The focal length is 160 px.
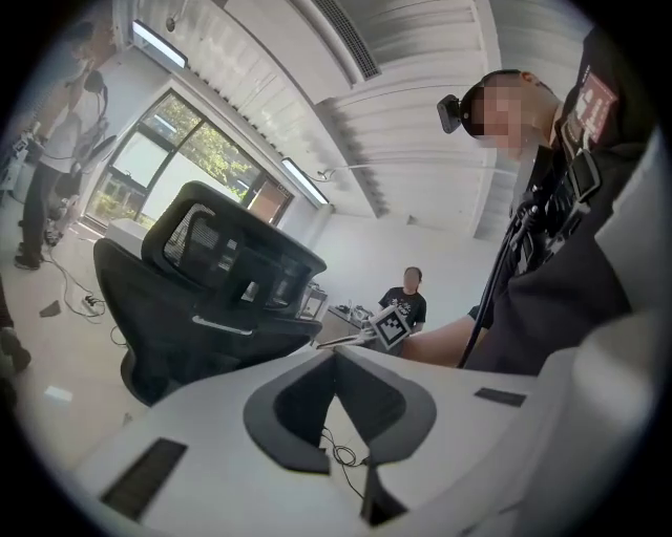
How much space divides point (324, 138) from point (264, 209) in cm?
275.8

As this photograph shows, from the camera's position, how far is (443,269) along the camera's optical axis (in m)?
3.265

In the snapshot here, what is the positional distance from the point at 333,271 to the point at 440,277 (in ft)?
9.248

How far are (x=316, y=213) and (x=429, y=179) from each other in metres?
3.790

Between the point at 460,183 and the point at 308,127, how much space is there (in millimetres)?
3053

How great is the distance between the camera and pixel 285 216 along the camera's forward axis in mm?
4777

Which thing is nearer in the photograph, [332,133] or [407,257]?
[332,133]

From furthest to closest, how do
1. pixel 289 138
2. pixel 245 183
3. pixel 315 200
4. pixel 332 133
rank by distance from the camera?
pixel 315 200, pixel 245 183, pixel 289 138, pixel 332 133

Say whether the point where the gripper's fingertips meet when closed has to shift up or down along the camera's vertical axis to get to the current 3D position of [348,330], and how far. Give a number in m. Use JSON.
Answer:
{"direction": "down", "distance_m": 1.312}

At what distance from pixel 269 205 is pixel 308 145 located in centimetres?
221.8

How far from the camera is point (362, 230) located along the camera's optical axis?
456.0 cm

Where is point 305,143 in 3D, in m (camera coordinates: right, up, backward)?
(-0.742, 2.754, -2.982)

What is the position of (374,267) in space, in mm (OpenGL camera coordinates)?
(944, -64, -4048)

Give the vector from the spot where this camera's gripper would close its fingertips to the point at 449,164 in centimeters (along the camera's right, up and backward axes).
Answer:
(178.0, 168.2, -184.6)

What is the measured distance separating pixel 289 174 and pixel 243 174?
1.304m

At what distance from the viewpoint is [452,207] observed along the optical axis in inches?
111.23

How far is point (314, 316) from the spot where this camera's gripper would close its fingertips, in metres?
4.419

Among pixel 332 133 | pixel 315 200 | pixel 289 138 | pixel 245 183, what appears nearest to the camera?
pixel 332 133

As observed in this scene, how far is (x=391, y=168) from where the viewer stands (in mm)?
2750

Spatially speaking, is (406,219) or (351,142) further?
(406,219)

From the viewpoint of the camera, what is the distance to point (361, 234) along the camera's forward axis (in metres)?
4.538

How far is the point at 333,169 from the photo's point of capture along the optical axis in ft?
10.584

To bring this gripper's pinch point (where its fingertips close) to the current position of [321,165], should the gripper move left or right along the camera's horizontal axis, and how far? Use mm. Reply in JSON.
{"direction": "left", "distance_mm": 413}

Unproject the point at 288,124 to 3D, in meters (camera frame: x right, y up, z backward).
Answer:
(-1.042, 2.961, -2.561)

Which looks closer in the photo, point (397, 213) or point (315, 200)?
point (397, 213)

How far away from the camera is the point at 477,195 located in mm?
2193

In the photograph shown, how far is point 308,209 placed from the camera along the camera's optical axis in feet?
16.789
